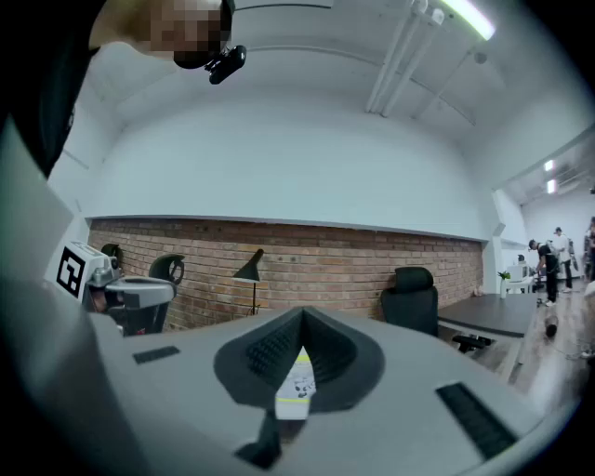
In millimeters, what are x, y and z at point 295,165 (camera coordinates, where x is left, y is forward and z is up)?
(46, 914, 501)

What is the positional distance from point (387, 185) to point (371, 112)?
40.00 inches

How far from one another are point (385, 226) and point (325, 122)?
3.394 ft

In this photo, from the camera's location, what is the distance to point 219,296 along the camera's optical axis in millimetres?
821

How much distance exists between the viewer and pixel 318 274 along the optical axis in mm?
907

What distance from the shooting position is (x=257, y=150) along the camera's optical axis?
917 millimetres

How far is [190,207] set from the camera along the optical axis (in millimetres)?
788

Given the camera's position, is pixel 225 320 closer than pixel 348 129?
Yes

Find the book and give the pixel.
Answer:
[300, 383]

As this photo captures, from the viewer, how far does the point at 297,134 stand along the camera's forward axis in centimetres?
98.1

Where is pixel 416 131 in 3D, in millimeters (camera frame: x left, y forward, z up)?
(-1409, 1194, 1302)

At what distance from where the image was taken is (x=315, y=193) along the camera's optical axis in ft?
2.88

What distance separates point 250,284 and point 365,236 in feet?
2.88

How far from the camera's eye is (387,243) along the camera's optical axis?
3.270 ft

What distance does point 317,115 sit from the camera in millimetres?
1057

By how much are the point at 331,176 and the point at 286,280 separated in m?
0.77

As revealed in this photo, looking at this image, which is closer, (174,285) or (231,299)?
(174,285)
